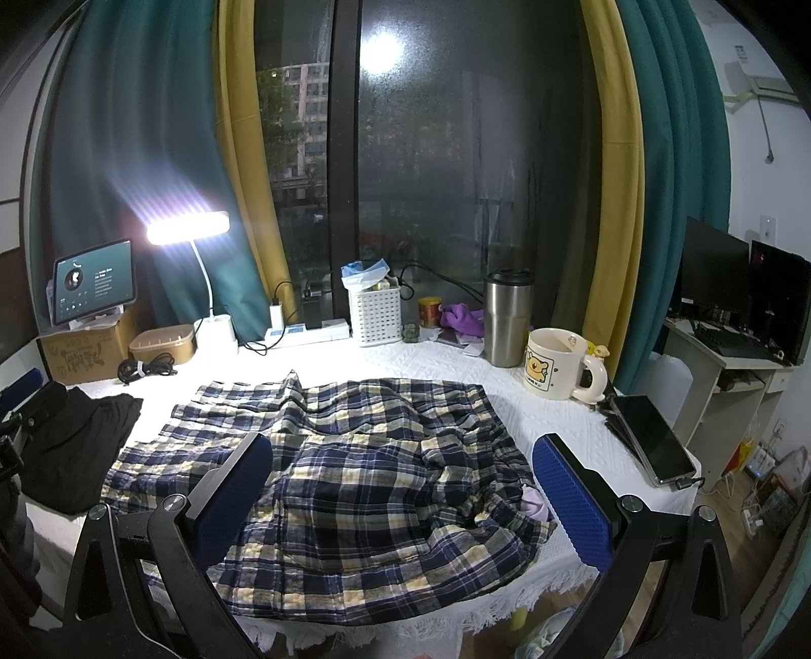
Does the white basket located at (373, 309) have a width below 0.048 m? (yes/no)
Answer:
no
Looking at this image, is the white basket located at (373, 309) placed to the right or the left of the phone located at (649, 435)?
Answer:
left
To reach the desk lamp located at (215, 330), does the phone located at (649, 435) need to go left or right, judging by the image?
Answer:
left
If the robot picked up the phone located at (649, 435) and set it down at the white basket located at (373, 309), would the object move farther from the camera or closer to the camera?
Answer:
farther
The desk lamp located at (215, 330) stays put while the phone located at (649, 435) is moved to it. Is that move closer to the camera or farther from the camera?
Answer:
farther
The desk lamp located at (215, 330) won't move. To reach it, does the phone located at (649, 435) go up or down in the image?
Answer:
up
Which direction in the image, down or up, should the white basket located at (373, 309) be moved toward the phone located at (649, 435)?
Answer:
down
